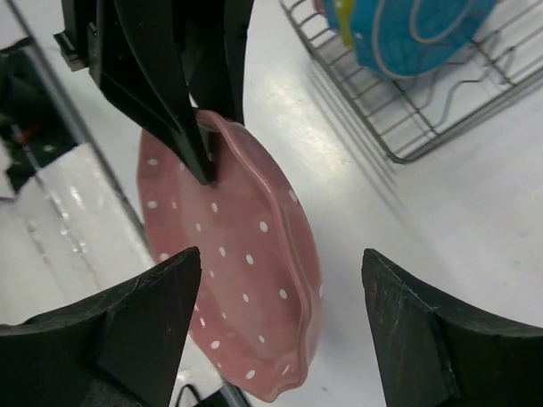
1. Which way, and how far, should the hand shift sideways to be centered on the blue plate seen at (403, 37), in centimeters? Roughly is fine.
right by 12 cm
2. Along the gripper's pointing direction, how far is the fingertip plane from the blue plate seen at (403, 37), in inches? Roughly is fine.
around 12 in
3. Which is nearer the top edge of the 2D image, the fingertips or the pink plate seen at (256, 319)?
the fingertips
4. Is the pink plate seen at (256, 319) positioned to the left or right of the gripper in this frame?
left
